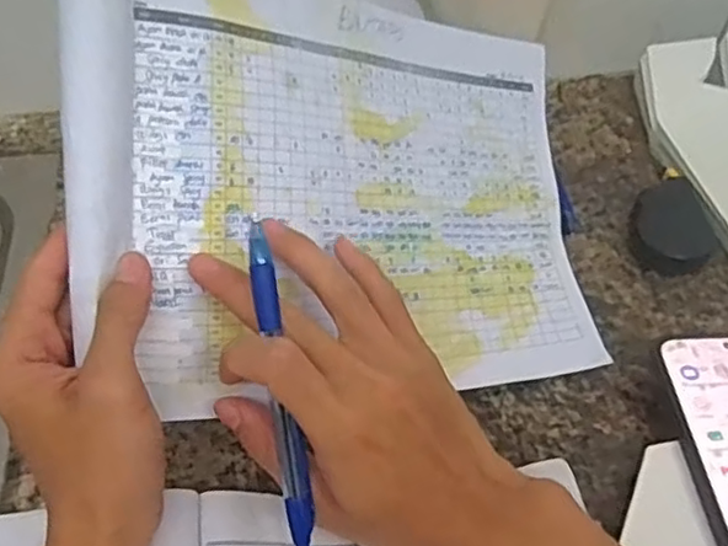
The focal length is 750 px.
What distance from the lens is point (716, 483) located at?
385mm

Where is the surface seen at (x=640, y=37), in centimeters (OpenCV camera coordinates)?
(20.7, -17.9, 60.6)

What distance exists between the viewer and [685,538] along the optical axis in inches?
14.82

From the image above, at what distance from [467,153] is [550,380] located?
14.1cm

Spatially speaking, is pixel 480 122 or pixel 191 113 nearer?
pixel 191 113

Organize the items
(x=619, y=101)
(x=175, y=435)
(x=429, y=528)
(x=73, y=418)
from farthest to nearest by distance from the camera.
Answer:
(x=619, y=101) > (x=175, y=435) > (x=429, y=528) > (x=73, y=418)

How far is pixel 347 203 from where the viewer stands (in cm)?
38.8

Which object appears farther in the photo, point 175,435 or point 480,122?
point 480,122

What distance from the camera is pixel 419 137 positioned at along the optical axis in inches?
16.91

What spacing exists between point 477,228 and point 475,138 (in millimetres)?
54

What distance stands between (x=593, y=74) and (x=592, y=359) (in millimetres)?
273

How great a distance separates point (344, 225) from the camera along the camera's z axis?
0.385 metres

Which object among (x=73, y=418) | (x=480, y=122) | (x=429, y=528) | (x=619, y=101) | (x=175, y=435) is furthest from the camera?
(x=619, y=101)

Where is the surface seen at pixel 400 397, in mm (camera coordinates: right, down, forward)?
(14, 52, 315)

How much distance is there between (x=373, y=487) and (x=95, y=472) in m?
0.113

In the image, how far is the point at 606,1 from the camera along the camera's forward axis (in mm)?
599

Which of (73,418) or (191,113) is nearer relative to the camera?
(73,418)

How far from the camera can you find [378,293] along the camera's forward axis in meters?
0.353

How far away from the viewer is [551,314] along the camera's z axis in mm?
467

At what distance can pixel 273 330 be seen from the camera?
12.31 inches

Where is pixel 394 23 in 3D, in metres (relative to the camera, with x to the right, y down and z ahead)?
(0.015, -0.135, 0.417)

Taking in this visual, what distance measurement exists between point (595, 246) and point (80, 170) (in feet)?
1.133

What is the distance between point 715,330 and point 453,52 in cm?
22.4
